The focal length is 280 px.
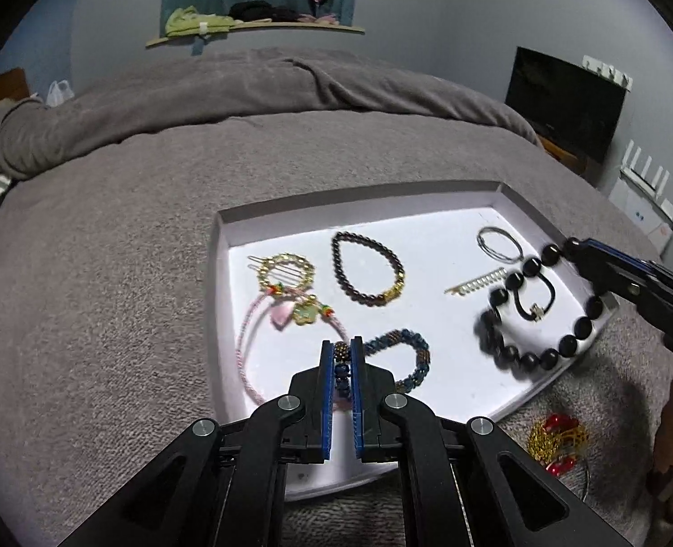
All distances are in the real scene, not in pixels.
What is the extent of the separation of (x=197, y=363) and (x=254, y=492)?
0.390 ft

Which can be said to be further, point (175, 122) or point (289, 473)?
point (175, 122)

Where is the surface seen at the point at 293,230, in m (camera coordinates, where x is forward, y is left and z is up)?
(0.223, 0.035, 0.035)

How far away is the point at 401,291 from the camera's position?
19.0cm

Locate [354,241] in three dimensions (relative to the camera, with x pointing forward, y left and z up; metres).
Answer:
(0.223, -0.015, 0.026)

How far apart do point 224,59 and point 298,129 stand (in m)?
0.72

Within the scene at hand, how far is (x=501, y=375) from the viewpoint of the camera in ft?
0.47

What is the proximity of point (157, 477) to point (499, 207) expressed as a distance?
0.35 meters

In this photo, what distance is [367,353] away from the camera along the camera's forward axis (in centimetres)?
15.5

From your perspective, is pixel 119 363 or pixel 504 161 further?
pixel 504 161

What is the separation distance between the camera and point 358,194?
0.734ft

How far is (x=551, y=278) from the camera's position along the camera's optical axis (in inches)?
8.12

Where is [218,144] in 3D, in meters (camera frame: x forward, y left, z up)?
(0.379, 0.187, 0.205)

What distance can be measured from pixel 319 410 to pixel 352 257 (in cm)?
14.5

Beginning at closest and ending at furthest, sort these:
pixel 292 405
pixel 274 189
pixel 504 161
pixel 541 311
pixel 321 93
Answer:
pixel 292 405, pixel 541 311, pixel 274 189, pixel 504 161, pixel 321 93

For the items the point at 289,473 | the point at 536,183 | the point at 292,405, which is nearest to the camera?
the point at 292,405

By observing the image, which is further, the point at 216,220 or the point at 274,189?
the point at 274,189

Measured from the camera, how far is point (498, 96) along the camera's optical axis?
4.199ft

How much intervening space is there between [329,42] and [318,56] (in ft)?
3.82

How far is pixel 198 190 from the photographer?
0.28m

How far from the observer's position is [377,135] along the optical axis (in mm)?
429

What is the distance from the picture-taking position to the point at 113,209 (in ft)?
0.82

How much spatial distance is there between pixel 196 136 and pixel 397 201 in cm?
39.7
